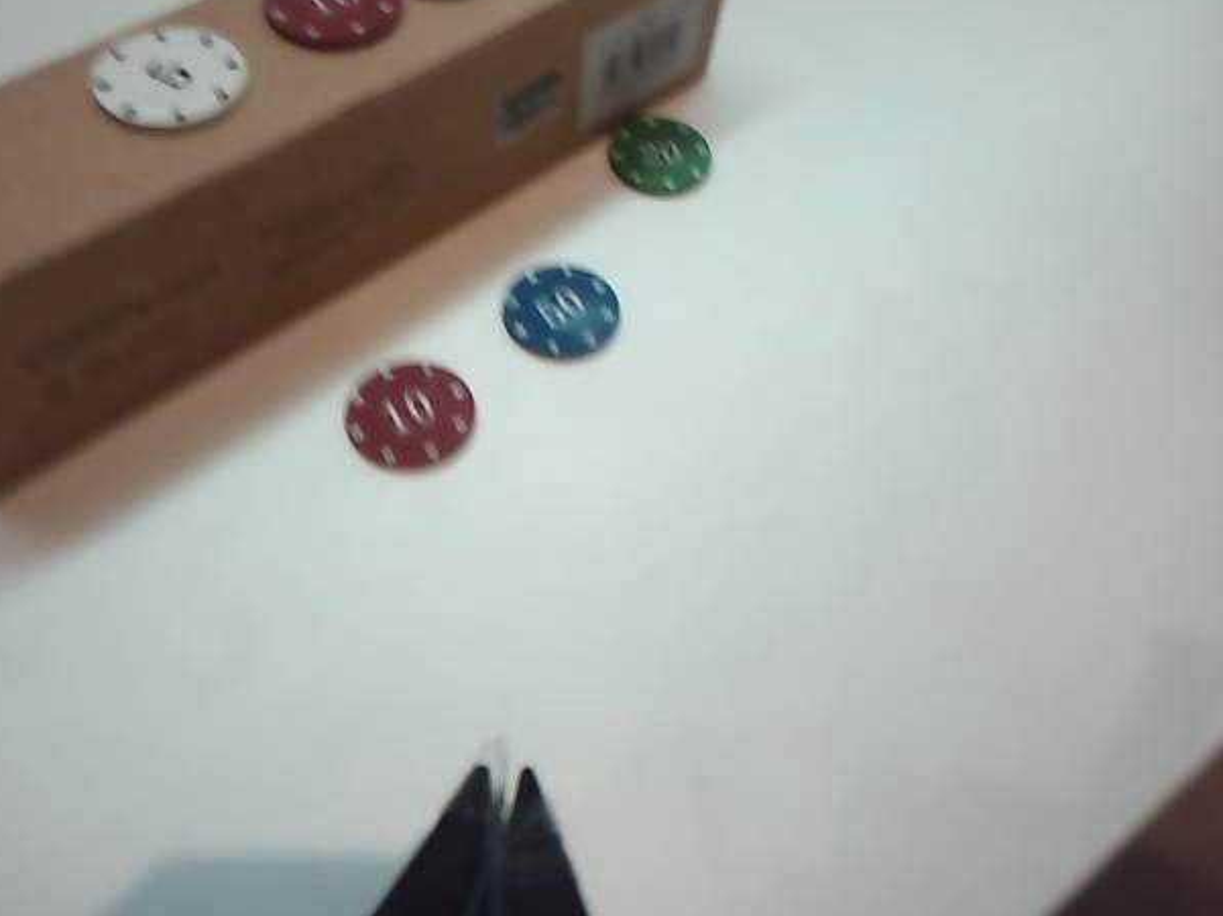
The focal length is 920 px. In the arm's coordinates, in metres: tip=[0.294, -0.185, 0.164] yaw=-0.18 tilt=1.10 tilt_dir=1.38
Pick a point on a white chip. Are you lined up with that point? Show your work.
White chip: pixel (171, 78)
Where the gripper would land, going straight down: below the picture
Error right in the picture: about -0.099 m
Error up in the picture: about 0.187 m
Picture right, in the arm's axes = (cos(yaw), sin(yaw)) = (cos(-0.18), sin(-0.18)) = (0.984, -0.179)
Picture up, in the arm's axes = (-sin(yaw), cos(yaw)) = (0.179, 0.984)
Move = error right * picture right + error up * picture up = -0.099 * (0.984, -0.179) + 0.187 * (0.179, 0.984) = (-0.064, 0.202) m
New position = tip + move = (0.294, -0.185) + (-0.064, 0.202) = (0.230, 0.017) m
Length of the move = sqrt((-0.064)^2 + 0.202^2) = 0.212 m
Lined up (within 0.02 m)? 0.212 >= 0.02, so no
